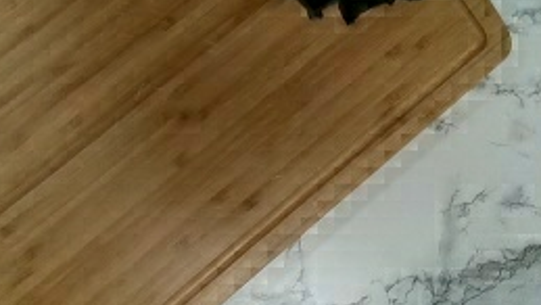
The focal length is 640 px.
Operator: i need the depth for the cutting board @ (132, 166)
Robot: approximately 16.6 in
Operator: Tell me how far into the scene the spot at pixel (412, 260) sits, measured from the camera.
Robot: approximately 17.2 in
Operator: What's the z-distance of the spot at pixel (485, 32) from the camera?
Robot: approximately 17.6 in
Operator: Say the depth of the spot at pixel (201, 193).
Robot: approximately 16.6 in
Operator: What's the distance between the spot at pixel (485, 32) and the cutting board @ (132, 166)?
Robot: approximately 10.0 in
Operator: Taking depth into account, what's the distance between the spot at pixel (412, 260) and the spot at pixel (489, 134)?
Robot: approximately 4.0 in
